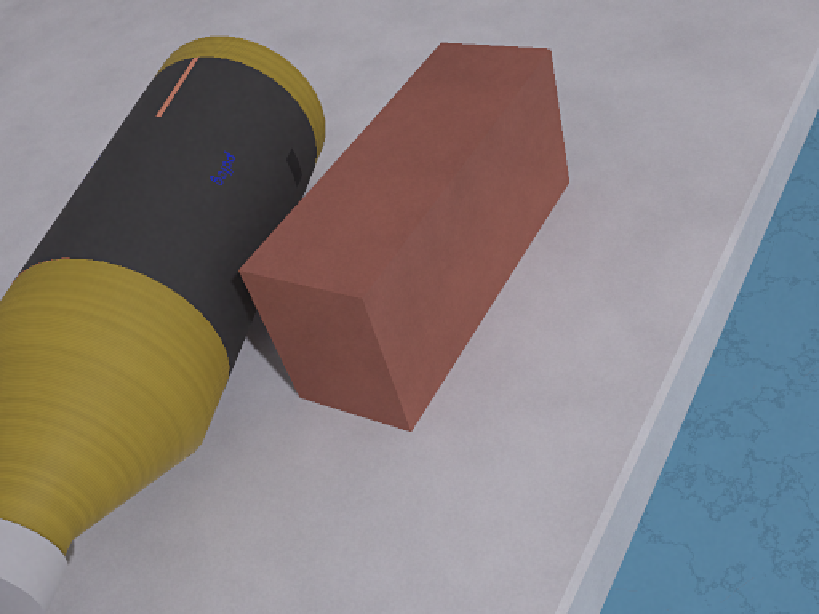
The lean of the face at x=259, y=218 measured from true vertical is 10 degrees.
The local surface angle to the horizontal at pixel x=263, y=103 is 52 degrees.
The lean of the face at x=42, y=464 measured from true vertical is 46 degrees.
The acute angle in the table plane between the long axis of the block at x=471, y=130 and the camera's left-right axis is 60 degrees.
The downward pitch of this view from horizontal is 42 degrees.
